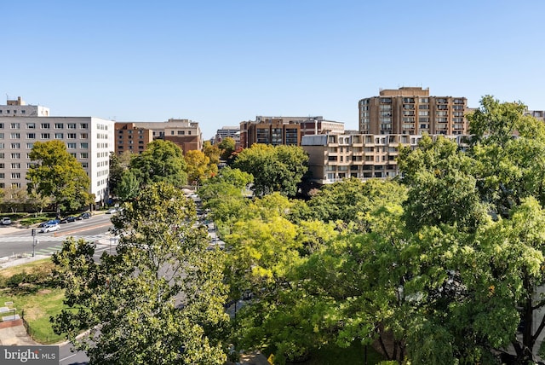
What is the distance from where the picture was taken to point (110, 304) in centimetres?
1806

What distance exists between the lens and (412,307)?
17.9m

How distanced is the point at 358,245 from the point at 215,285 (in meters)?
6.65

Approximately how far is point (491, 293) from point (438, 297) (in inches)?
103

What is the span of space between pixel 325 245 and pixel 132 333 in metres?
12.7

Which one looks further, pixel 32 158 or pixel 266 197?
pixel 32 158

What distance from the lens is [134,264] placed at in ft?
61.2

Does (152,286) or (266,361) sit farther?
(266,361)

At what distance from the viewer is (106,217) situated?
78.2 meters

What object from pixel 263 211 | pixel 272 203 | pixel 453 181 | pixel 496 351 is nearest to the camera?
pixel 453 181

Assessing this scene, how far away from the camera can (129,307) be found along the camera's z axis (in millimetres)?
17734

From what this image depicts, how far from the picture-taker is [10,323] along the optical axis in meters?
32.8

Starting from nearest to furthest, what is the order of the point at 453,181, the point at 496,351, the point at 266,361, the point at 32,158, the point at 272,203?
the point at 453,181 < the point at 496,351 < the point at 266,361 < the point at 272,203 < the point at 32,158

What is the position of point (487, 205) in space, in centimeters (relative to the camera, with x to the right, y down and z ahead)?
(837, 88, 1780)

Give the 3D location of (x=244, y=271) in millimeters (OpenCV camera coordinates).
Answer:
(-1632, 5247, 26953)

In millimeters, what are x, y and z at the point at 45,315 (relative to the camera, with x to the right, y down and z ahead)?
(-17438, 10240, 35125)

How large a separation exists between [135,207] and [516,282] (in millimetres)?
14815

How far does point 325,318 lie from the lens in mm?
19672

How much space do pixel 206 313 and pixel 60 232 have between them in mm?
54309

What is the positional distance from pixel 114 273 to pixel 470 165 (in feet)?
49.9

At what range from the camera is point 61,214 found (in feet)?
257

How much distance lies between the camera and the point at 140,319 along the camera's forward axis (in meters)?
17.3
